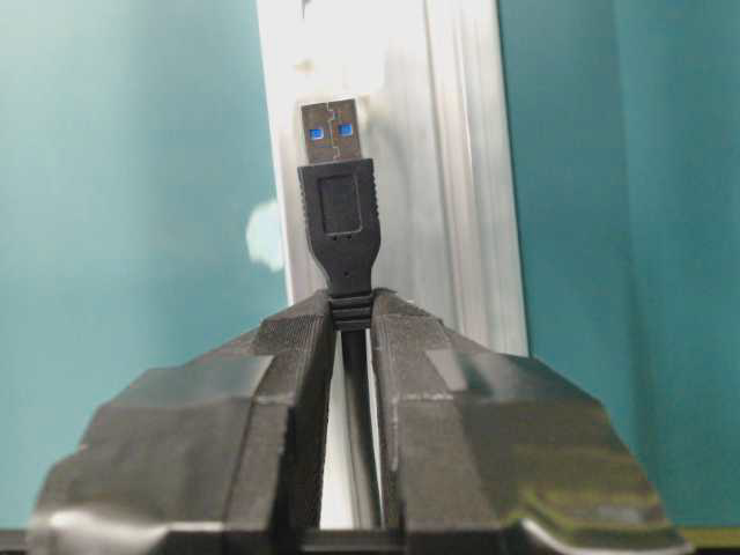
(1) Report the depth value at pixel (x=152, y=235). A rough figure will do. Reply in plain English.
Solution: By my estimate, pixel (x=152, y=235) is 21 centimetres from the camera.
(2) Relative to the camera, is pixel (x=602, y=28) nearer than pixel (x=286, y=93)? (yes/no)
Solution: no
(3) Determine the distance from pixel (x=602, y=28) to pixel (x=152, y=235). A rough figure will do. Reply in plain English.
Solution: In the real scene, pixel (x=602, y=28) and pixel (x=152, y=235) are separated by 14 centimetres, point to point.
